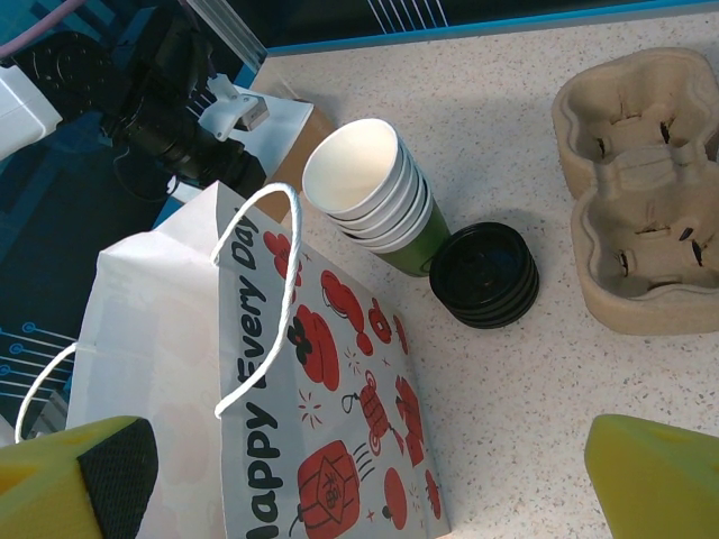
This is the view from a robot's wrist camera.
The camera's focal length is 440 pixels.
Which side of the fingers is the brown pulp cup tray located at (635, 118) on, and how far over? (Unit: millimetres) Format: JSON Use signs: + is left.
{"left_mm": -225}
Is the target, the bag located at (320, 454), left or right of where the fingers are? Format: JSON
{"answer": "left"}
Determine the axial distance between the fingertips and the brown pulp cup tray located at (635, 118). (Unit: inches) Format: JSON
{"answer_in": 12.4}
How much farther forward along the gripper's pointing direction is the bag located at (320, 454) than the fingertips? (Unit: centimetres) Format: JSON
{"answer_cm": 9.9}
